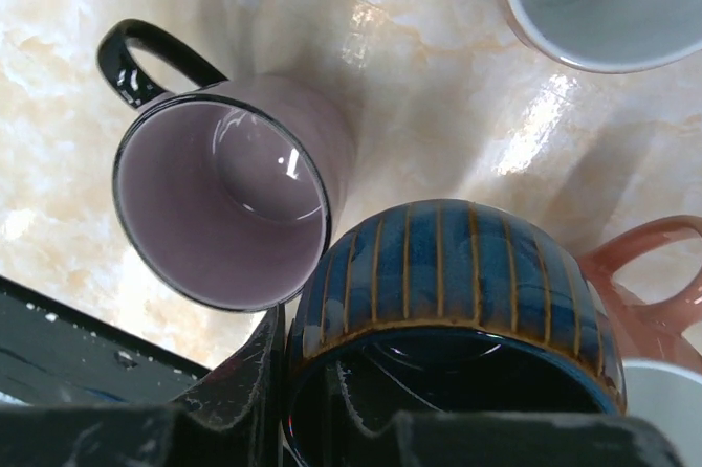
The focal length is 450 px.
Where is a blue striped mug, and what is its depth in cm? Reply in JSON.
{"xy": [445, 292], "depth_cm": 9.2}
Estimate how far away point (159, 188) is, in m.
0.198
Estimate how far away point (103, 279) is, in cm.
31.9
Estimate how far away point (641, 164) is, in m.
0.210
